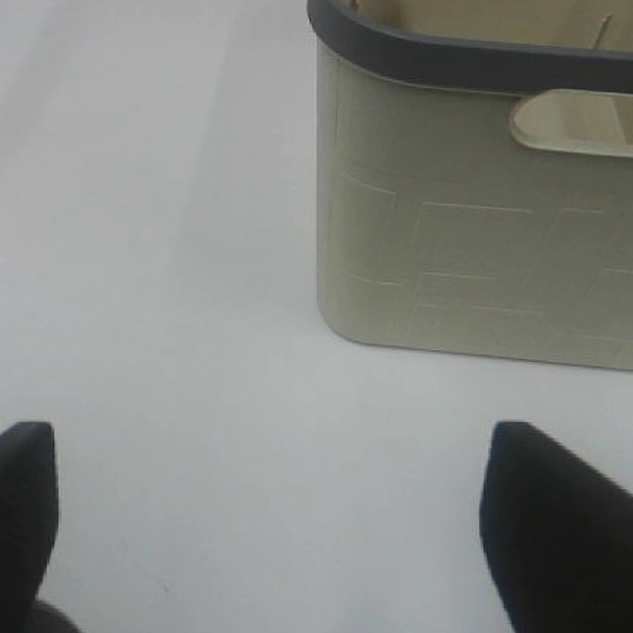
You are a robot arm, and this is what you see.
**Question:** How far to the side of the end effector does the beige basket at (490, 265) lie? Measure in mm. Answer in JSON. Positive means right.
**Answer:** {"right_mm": 106}

